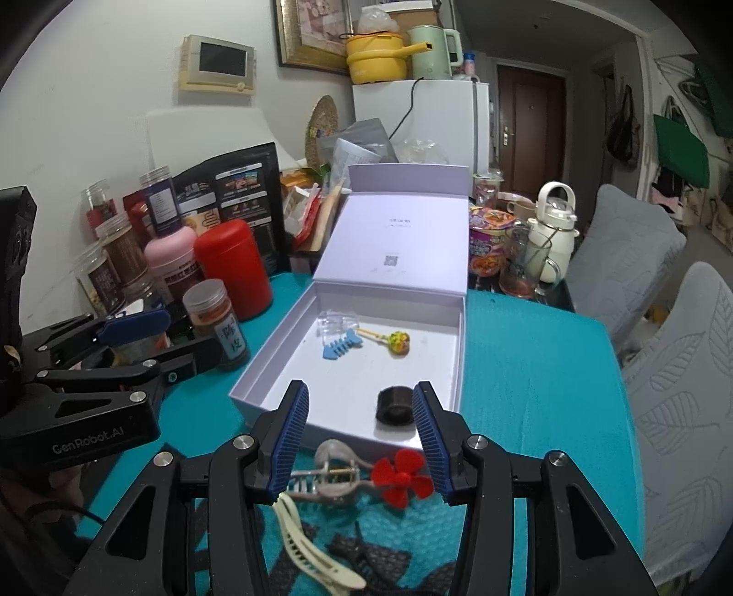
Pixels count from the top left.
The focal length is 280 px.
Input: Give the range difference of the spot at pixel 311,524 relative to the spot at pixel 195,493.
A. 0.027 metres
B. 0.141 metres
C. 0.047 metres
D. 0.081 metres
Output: B
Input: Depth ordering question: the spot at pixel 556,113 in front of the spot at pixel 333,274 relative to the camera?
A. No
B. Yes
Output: A
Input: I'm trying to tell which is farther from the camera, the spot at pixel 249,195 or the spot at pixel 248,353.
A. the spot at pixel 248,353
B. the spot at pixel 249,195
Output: B
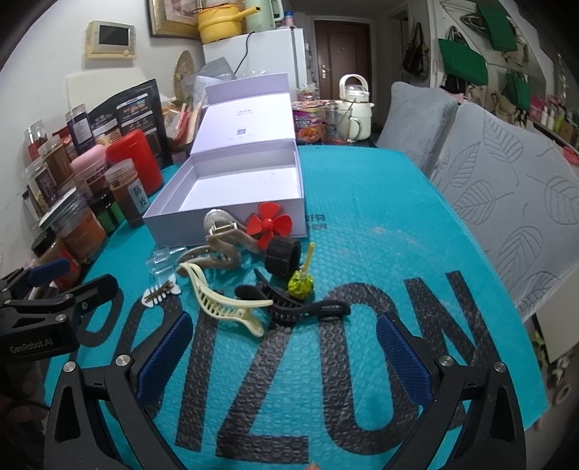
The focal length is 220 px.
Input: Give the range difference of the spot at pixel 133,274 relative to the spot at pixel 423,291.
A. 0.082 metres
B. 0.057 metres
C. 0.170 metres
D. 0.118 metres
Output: B
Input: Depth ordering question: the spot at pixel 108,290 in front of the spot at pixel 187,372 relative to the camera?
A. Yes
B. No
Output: A
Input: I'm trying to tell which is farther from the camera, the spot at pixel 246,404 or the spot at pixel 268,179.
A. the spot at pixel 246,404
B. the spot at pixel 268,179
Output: B
